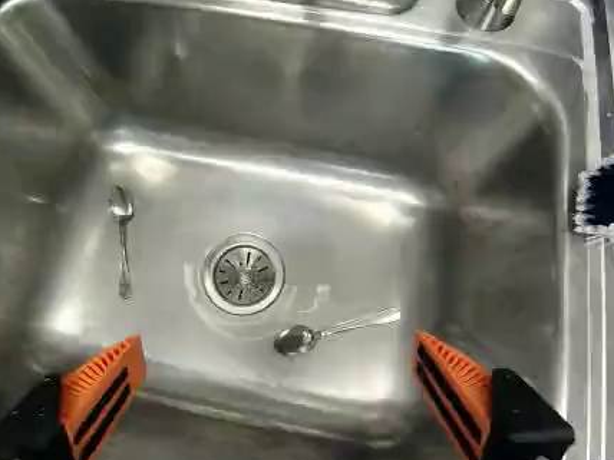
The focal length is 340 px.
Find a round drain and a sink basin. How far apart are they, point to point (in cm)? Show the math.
Round drain: pixel (244, 270), depth ≈ 47.9 cm
Sink basin: pixel (388, 159), depth ≈ 45.4 cm
Difference across the image ≈ 24.2 cm
Depth difference = 47.9 − 45.4 = 2.5 cm
Total distance = √(difference across the image² + depth difference²) = √(24.2² + 2.5²) = 24.3 cm
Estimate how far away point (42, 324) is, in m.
0.450
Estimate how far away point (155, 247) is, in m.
0.484
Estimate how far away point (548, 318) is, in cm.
25.9
